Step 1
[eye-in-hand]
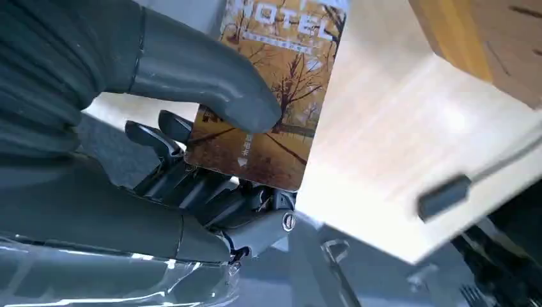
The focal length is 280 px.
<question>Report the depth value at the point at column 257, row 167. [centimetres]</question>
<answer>13.0 cm</answer>
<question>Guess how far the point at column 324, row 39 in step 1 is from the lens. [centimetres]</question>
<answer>12.8 cm</answer>
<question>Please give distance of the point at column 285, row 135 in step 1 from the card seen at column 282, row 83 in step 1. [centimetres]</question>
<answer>2.4 cm</answer>
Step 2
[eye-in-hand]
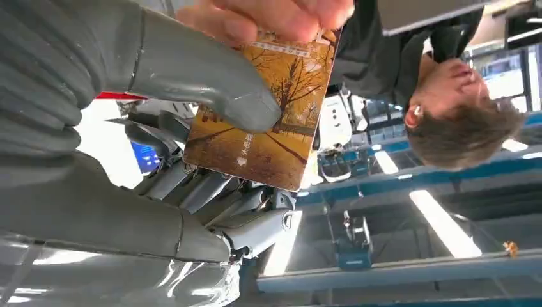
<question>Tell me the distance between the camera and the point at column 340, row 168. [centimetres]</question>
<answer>228.0 cm</answer>
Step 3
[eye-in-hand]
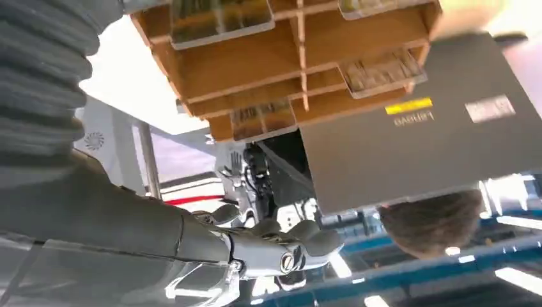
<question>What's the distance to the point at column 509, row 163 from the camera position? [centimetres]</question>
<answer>40.9 cm</answer>
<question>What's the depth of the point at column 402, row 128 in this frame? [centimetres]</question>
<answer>44.5 cm</answer>
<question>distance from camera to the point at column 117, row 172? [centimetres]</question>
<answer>137.8 cm</answer>
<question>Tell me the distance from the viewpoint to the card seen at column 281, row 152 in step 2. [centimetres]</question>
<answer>12.5 cm</answer>
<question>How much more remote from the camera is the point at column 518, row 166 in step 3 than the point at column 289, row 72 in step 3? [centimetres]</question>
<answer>18.1 cm</answer>
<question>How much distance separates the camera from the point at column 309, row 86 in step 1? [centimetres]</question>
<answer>12.8 cm</answer>
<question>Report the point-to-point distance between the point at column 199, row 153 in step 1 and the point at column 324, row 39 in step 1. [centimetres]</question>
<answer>7.9 cm</answer>
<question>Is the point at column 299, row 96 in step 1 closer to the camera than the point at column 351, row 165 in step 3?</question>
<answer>yes</answer>
